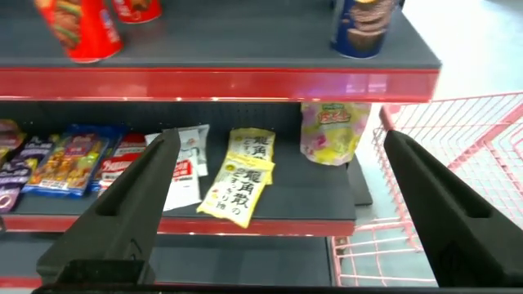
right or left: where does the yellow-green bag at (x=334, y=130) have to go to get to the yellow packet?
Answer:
left
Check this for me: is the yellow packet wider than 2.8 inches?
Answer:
yes
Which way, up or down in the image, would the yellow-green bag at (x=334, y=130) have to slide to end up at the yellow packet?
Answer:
down
